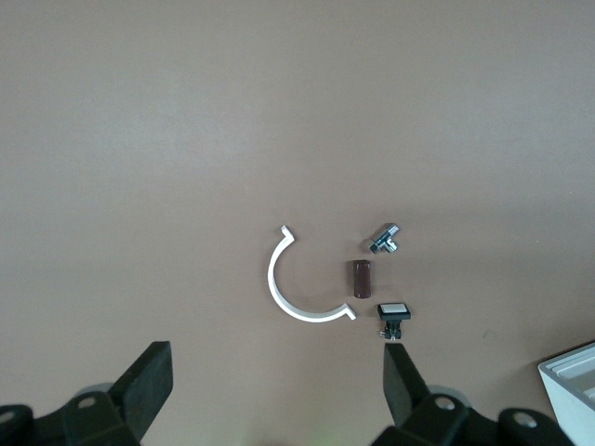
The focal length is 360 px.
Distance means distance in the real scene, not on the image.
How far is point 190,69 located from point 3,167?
356 mm

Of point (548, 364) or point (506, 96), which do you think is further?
point (548, 364)

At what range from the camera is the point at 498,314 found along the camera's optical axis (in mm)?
639

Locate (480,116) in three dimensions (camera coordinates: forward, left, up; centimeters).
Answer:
(58.3, -29.3, 18.0)

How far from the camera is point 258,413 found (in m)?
0.669

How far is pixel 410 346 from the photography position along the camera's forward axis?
648 millimetres

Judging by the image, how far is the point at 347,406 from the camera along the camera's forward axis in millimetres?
667

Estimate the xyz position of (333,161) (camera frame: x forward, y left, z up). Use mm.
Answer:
(595, -54, 109)

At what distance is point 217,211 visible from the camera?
60.9cm

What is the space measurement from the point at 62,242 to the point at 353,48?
586 mm

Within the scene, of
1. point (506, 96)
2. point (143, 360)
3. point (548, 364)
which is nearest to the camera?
point (143, 360)

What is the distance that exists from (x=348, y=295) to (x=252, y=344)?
193mm

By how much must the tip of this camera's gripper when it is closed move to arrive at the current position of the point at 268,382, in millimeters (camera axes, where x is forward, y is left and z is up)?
(495, 49, -223)

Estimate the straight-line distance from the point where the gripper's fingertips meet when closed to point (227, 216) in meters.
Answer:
0.467

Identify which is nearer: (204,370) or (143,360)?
(143,360)

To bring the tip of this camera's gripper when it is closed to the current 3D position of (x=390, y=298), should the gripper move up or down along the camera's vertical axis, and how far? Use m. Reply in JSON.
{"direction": "down", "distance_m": 0.064}

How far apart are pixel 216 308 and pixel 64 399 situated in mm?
341

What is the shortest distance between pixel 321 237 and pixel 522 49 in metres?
0.438

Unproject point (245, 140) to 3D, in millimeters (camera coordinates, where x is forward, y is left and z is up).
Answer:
(590, 89, 141)

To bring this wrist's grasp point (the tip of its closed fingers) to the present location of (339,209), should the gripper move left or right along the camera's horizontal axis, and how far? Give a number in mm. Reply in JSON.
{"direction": "right", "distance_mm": 77}

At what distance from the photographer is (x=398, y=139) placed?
1.934 ft

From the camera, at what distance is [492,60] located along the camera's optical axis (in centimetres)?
56.9

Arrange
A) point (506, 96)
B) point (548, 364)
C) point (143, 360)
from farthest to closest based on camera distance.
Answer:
point (548, 364), point (506, 96), point (143, 360)

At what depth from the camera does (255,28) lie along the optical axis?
56.2 cm

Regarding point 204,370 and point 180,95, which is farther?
point 204,370

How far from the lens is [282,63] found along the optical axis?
570 millimetres

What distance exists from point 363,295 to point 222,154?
13.01 inches
